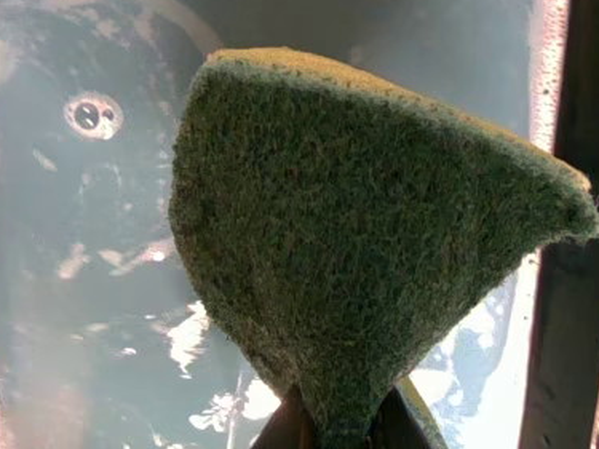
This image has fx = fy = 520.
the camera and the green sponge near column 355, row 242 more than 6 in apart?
no
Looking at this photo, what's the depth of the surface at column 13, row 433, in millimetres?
Maybe 163 mm.
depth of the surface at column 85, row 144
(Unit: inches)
About 5.7 in from the camera.
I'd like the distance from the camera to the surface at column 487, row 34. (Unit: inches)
About 5.5 in.
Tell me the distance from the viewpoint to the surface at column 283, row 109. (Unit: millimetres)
79 mm or so.
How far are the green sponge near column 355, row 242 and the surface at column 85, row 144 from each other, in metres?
Best guess: 0.096 m.
